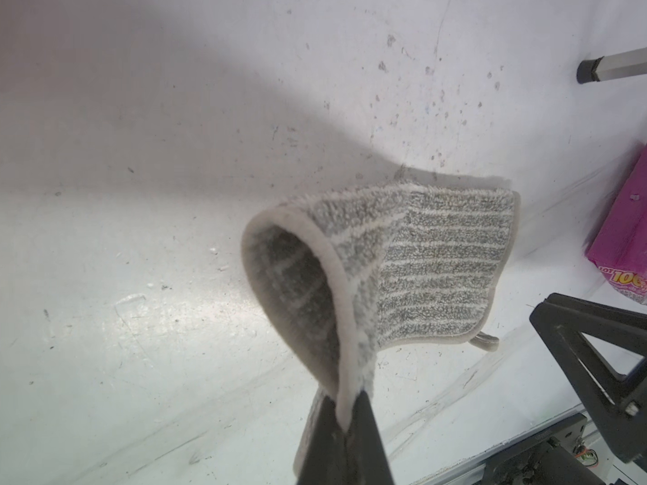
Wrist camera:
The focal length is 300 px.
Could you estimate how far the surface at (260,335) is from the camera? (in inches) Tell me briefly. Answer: 7.2 in from the camera.
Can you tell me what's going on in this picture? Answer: A black gripper is pinching one part of a grey and white striped cloth over a scuffed white surface.
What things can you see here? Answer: Striped cloth, black gripper, white surface, pink box-like item, metal leg with a black foot, black mechanical parts.
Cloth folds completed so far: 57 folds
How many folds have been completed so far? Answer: 57 folds have been completed so far.
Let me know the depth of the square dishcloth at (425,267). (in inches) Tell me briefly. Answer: 7.9 in from the camera.
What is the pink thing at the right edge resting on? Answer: The pink thing is on the white surface.
